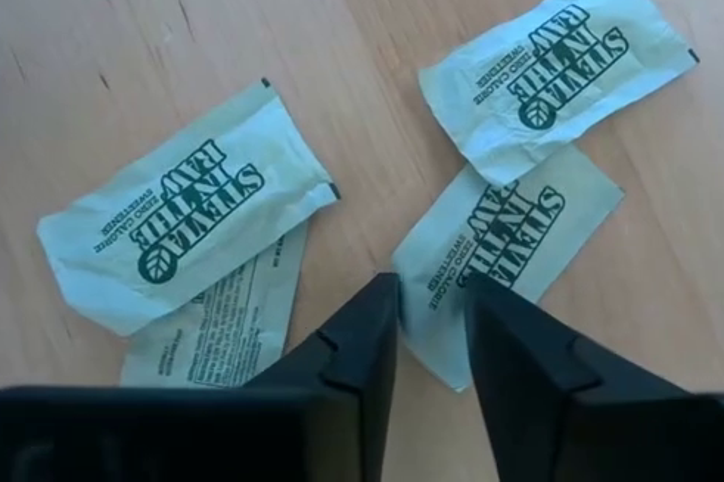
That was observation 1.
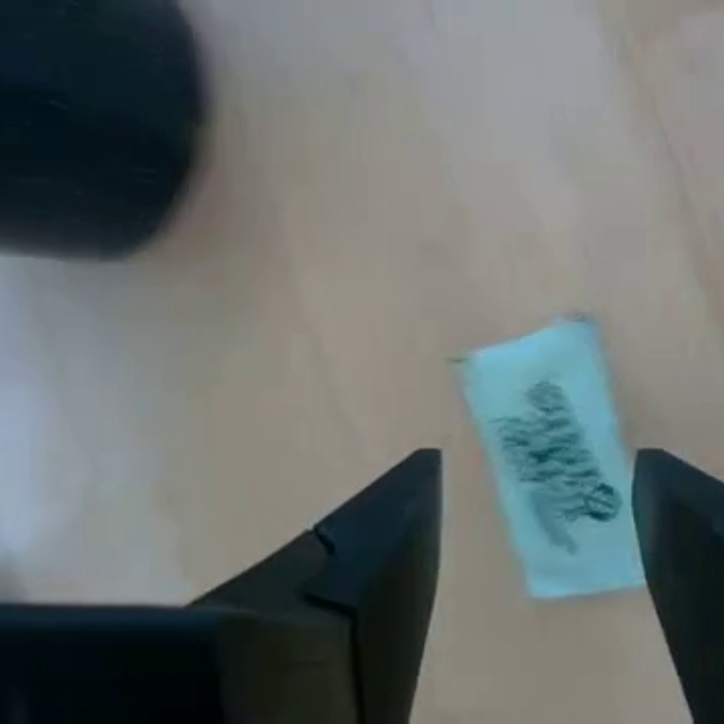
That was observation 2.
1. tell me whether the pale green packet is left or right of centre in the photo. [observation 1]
left
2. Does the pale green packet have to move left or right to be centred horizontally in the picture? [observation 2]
left
